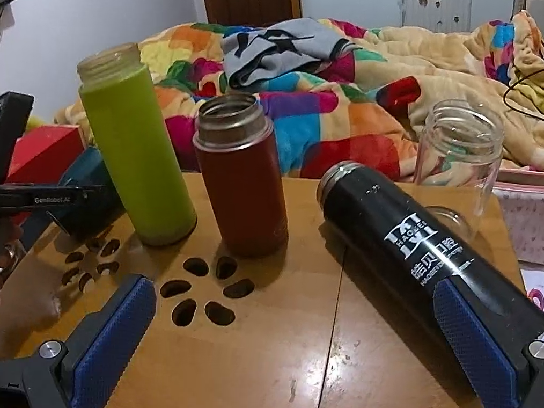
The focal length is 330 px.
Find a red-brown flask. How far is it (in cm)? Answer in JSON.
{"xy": [241, 173], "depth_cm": 23.0}
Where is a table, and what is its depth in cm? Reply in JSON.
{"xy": [273, 393], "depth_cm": 18.4}
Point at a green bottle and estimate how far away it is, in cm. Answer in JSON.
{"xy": [136, 151], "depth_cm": 24.3}
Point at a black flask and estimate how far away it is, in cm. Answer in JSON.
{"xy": [428, 253], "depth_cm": 19.2}
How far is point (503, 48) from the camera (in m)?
0.716
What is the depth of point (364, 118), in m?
0.549
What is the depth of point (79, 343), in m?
0.068
